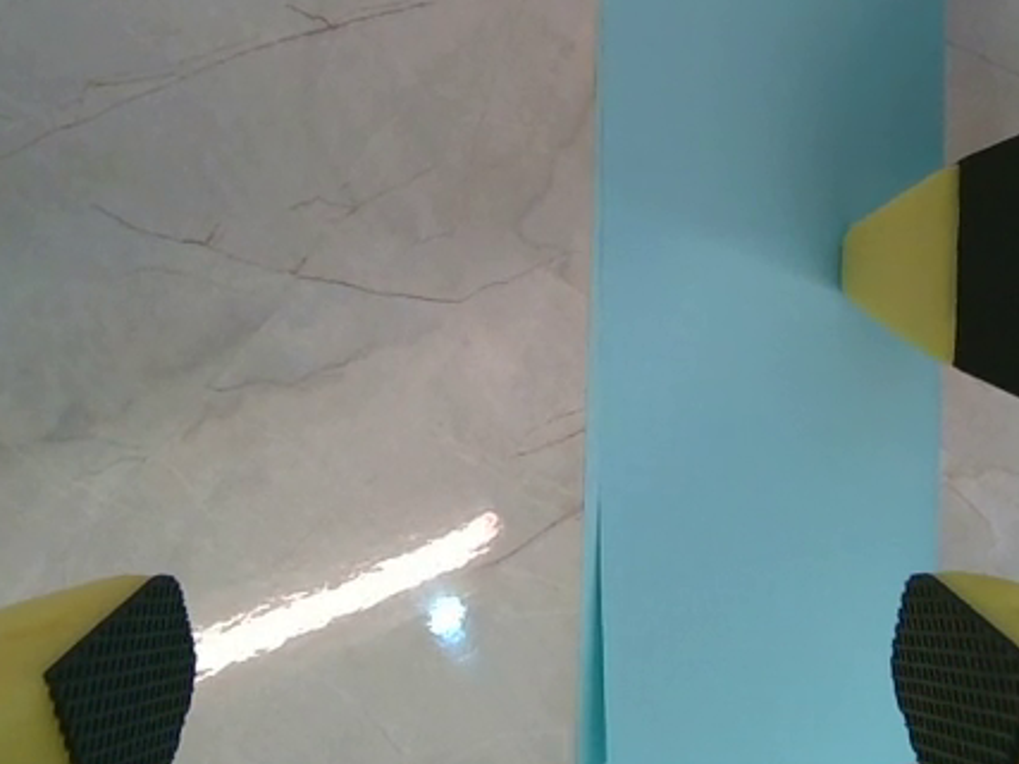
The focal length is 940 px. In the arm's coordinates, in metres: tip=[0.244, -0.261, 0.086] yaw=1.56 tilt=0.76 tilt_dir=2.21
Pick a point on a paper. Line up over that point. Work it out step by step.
Paper: at (767, 385)
Spot straight below the gripper: (277, 485)
Error right in the image ≈ 0.115 m
Error up in the image ≈ 0.005 m
Image right, in the arm's axes = (cos(yaw), sin(yaw)) = (cos(1.56), sin(1.56)) = (0.011, 1.000)
Image up, in the arm's axes = (-sin(yaw), cos(yaw)) = (-1.000, 0.011)
Move = error right · image right + error up · image up = 0.115 · (0.011, 1.000) + 0.005 · (-1.000, 0.011) = (-0.004, 0.115) m
Goal = tip + move = (0.244, -0.261) + (-0.004, 0.115) = (0.240, -0.146) m
Length of the move = √((-0.004)² + 0.115²) = 0.115 m
Lined up before moving (within 0.02 m)? 0.115 ≥ 0.02, so no
